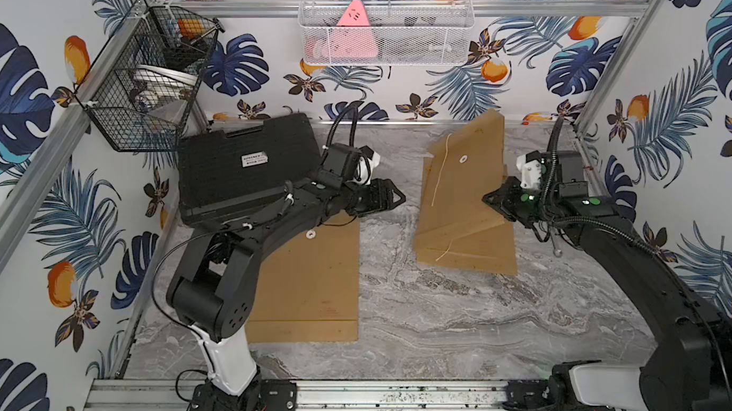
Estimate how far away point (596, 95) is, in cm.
115.4
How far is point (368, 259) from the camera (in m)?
0.958
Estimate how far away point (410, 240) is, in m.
0.993
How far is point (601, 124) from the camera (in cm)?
120.1
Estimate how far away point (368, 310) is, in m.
0.884
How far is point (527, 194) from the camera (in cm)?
73.4
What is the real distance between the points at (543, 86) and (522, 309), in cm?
65.4
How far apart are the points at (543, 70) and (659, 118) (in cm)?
31.5
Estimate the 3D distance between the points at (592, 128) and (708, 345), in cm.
94.1
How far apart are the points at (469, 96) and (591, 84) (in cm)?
35.2
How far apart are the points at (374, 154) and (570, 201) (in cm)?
40.8
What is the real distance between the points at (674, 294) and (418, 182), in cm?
69.1
